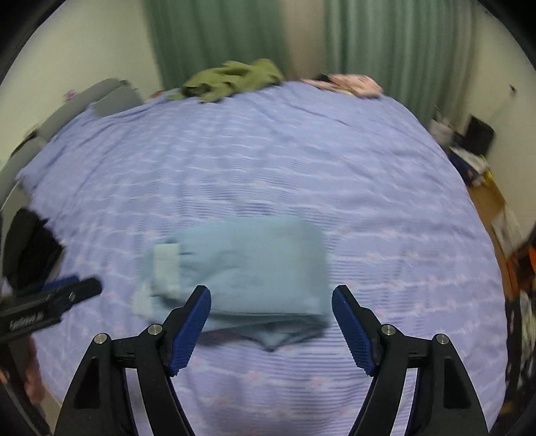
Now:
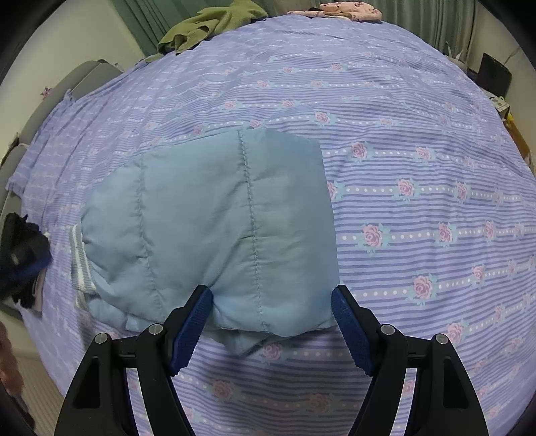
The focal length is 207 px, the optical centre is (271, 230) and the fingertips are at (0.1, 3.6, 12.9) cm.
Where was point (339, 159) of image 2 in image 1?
[332, 238]
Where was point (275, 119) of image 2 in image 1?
[293, 204]
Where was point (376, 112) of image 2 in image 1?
[360, 203]
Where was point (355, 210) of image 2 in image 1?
[339, 270]
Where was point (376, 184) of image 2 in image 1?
[354, 255]
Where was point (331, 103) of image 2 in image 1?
[331, 195]
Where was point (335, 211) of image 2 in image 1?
[328, 270]
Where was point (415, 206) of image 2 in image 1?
[377, 268]
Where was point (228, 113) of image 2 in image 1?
[259, 191]
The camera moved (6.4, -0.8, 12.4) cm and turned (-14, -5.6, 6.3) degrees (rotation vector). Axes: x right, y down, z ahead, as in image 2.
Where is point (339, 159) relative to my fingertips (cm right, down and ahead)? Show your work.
Match in image 1: (332, 238)
Lens distortion: too large to triangulate
Depth by eye ≈ 19.9 cm
Right of the camera ≈ 7.1 cm
Down from the camera ≈ -7.4 cm
From the fingertips = (right, down, depth) - fingertips = (7.1, -7.4, 19.9) - (0.1, 3.6, 12.9) = (7.0, -11.0, 7.0) cm
Between the fingers? no
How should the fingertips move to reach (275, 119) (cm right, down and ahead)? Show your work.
Match in image 1: (293, 204)
Lens distortion: noticeable, but triangulation still works here
Without the rotation = (293, 204) rotated by (14, 5.6, -6.3) degrees = (310, 145)
Parallax in x = 310 - 275 = 35 px
Pixels from centre = 310 - 271 = 39 px
Depth = (focal length × move right - pixels from centre × move ahead) / parallax = (207 × 6.4 - 39 × 12.4) / 35 = (1324.8 - 483.6) / 35 = 841.2 / 35 = 24.0 cm
Right of the camera ≈ 0.5 cm
Down from the camera ≈ -14.4 cm
From the fingertips = (right, down, depth) - fingertips = (0.5, -14.4, 24.0) - (0.1, 3.6, 12.9) = (0.4, -18.0, 11.1) cm
Between the fingers? no
